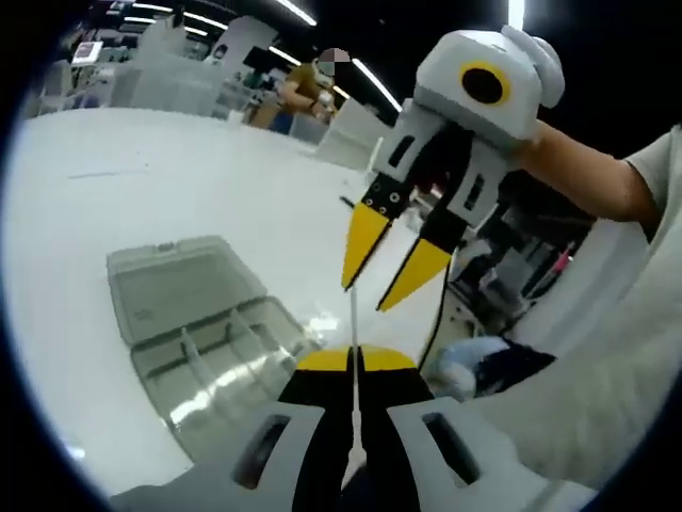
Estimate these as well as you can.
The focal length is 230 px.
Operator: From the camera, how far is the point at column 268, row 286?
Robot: ~29.2 cm
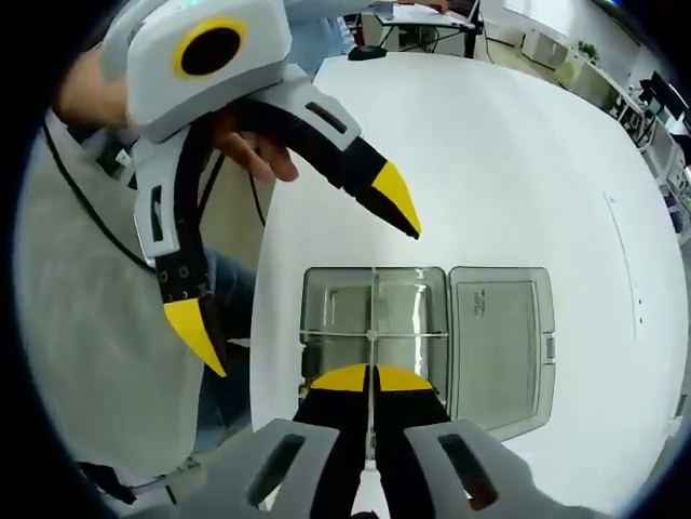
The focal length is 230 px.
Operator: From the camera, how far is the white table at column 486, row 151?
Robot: ~27.0 cm
